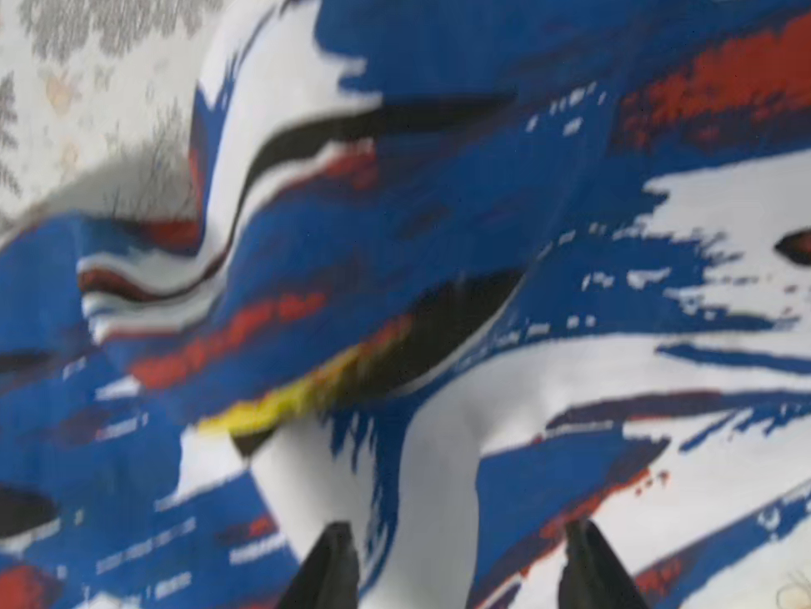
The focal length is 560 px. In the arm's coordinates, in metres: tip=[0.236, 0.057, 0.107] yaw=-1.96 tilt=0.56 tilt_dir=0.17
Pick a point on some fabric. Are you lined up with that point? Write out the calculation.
Fabric: pixel (729, 163)
Where the gripper would land: (553, 395)
Error right in the image ≈ 0.052 m
Error up in the image ≈ 0.070 m
Image right, in the arm's axes = (cos(yaw), sin(yaw)) = (cos(-1.96), sin(-1.96)) = (-0.379, -0.925)
Image up, in the arm's axes = (-sin(yaw), cos(yaw)) = (0.925, -0.379)
Move = error right × image right + error up × image up = 0.052 × (-0.379, -0.925) + 0.070 × (0.925, -0.379) = (0.045, -0.075) m
New position = tip + move = (0.236, 0.057) + (0.045, -0.075) = (0.281, -0.018) m
Distance to move = √(0.045² + (-0.075)²) = 0.087 m
Lined up (within 0.02 m)? 0.087 ≥ 0.02, so no
